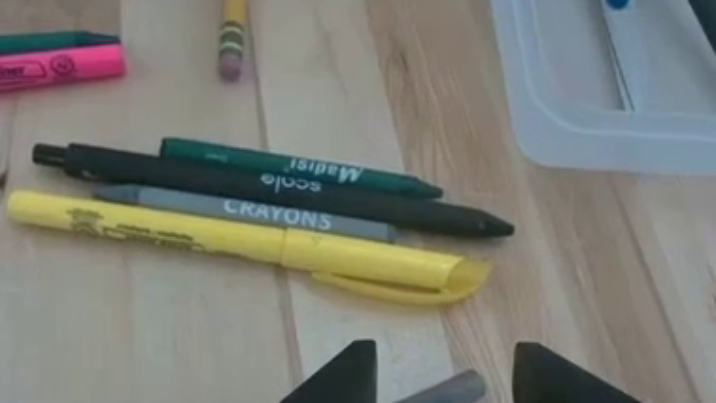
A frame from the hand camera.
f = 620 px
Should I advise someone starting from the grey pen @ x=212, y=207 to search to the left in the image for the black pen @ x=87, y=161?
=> Yes
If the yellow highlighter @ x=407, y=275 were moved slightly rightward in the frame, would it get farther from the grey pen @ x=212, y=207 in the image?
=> Yes
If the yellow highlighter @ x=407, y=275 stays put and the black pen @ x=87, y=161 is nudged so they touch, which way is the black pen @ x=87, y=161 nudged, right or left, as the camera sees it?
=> Right
